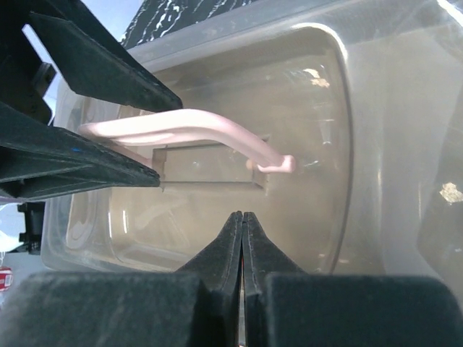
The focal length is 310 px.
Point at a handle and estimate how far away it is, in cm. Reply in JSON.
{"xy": [193, 126], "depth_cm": 13.4}
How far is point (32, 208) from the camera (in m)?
0.494
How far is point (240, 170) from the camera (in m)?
0.175
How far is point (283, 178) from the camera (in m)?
0.158
